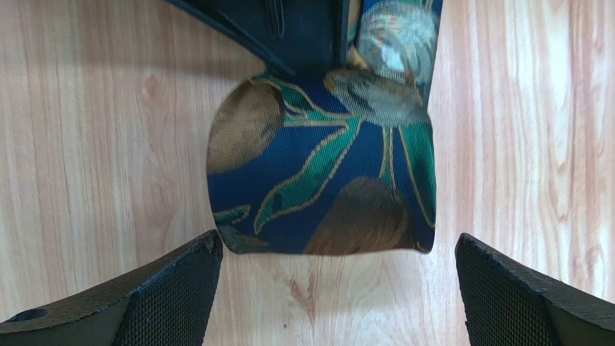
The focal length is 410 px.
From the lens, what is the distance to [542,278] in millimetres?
97

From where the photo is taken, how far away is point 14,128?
0.17m

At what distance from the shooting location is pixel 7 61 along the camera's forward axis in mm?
174

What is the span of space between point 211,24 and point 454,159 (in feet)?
0.39

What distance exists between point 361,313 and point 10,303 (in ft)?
0.49

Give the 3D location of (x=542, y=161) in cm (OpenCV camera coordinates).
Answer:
(11.4, -0.6, 18.8)

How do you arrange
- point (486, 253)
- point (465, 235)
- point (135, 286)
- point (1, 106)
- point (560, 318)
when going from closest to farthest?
point (560, 318), point (135, 286), point (486, 253), point (465, 235), point (1, 106)

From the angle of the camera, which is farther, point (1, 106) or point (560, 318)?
point (1, 106)

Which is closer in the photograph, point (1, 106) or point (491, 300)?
point (491, 300)

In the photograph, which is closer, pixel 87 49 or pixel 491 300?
pixel 491 300

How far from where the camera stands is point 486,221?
187mm

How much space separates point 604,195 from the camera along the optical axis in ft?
0.62

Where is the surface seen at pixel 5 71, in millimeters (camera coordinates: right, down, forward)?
(-120, -40, 174)

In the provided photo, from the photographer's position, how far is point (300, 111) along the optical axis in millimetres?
125

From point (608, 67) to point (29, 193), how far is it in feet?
0.88

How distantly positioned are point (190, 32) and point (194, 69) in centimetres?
1.5

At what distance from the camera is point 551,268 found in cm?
19.0

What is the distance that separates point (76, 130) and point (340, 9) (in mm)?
120

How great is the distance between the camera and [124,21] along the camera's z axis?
0.18 meters

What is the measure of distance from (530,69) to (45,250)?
23.1cm

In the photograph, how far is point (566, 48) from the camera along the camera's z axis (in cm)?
18.8

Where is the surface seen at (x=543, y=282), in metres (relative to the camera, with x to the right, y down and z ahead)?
(0.058, 0.027, 0.093)

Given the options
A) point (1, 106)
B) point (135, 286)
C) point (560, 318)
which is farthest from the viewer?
point (1, 106)
